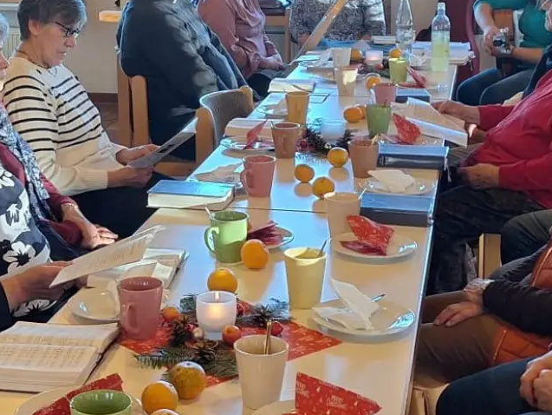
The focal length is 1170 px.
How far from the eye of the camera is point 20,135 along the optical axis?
10.7 ft

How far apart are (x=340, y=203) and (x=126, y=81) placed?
224 centimetres

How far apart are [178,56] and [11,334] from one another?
2.76 metres

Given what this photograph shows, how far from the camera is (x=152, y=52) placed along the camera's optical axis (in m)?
4.62

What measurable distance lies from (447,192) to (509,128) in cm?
29

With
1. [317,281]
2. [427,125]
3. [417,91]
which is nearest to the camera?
[317,281]

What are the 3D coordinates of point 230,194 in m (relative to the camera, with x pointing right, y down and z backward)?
(-0.12, -0.03, -2.94)

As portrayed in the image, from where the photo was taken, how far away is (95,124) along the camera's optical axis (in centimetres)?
384

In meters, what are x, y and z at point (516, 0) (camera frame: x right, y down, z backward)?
(1.36, -1.17, -6.78)

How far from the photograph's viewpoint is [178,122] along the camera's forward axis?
469 centimetres

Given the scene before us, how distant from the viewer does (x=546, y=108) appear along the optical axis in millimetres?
3820

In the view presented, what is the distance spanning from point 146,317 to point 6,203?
91cm

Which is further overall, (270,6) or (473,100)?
(270,6)

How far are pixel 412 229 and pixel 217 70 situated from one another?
2.57m

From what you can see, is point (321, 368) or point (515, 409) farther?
point (515, 409)

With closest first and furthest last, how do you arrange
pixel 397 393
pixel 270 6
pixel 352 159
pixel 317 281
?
pixel 397 393 → pixel 317 281 → pixel 352 159 → pixel 270 6

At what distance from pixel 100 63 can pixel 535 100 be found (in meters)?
5.03

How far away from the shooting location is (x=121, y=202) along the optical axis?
3851 millimetres

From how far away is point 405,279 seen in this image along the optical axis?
2354 mm

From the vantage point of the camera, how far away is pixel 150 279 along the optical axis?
79.9 inches

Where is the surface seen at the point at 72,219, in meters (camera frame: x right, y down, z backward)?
(-0.57, 0.03, -3.26)

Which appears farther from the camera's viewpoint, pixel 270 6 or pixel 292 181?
pixel 270 6

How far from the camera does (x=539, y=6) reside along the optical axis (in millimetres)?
5987
